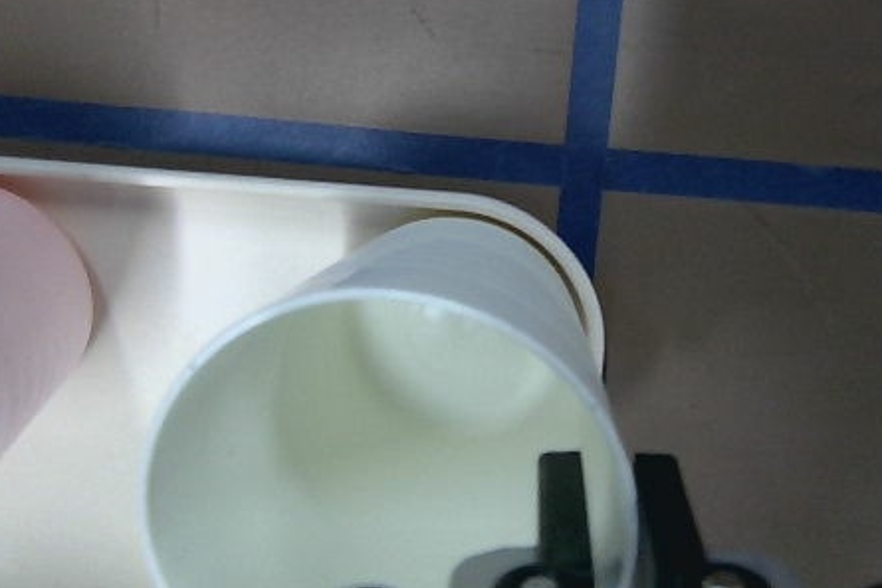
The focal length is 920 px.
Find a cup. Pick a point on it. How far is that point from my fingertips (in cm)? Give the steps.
Where the fingertips would meet: at (619, 511), depth ≈ 16.0 cm
Cup: at (351, 440), depth ≈ 20.5 cm
Ahead = object depth - fingertip depth = 20.5 - 16.0 = 4.5 cm
Right of the fingertips ≈ -5.6 cm
Down from the fingertips ≈ 0.0 cm
Straight-line distance = √(ahead² + right² + down²) = √(4.5² + (-5.6)² + 0.0²) = 7.2 cm
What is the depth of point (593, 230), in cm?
21.6
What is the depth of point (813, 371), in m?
0.222
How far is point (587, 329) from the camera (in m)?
0.211
